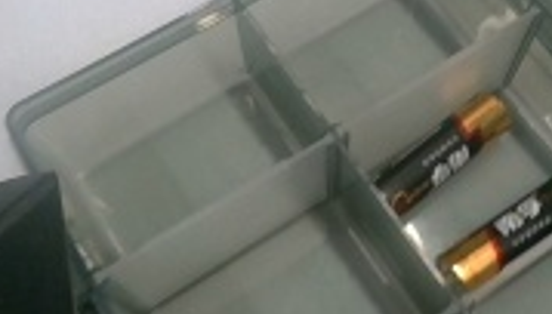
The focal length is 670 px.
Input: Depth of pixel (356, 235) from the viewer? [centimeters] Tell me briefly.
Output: The range from the camera to pixel (356, 235) is 18.7 cm.
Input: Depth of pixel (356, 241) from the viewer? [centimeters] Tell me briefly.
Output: The range from the camera to pixel (356, 241) is 18.7 cm.
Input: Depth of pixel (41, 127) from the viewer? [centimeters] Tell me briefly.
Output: The range from the camera to pixel (41, 127) is 17.0 cm.
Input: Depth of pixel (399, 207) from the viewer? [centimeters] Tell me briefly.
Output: The range from the camera to pixel (399, 207) is 18.3 cm.
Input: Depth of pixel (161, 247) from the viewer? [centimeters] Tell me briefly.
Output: The range from the camera to pixel (161, 247) is 15.5 cm.
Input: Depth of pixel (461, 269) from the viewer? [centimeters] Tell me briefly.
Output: The range from the camera to pixel (461, 269) is 16.8 cm.
